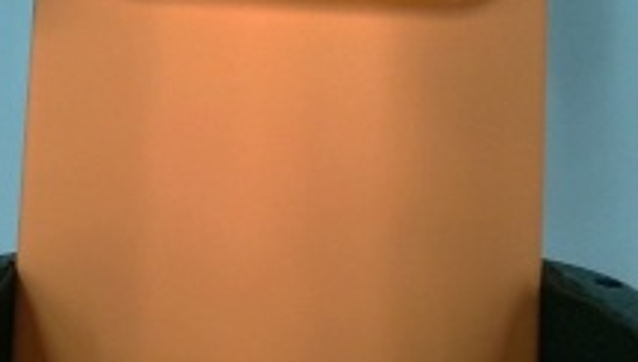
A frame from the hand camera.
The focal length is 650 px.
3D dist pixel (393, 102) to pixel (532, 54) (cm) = 1.8
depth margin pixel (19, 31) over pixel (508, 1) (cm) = 8.4
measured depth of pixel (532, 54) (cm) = 8.7
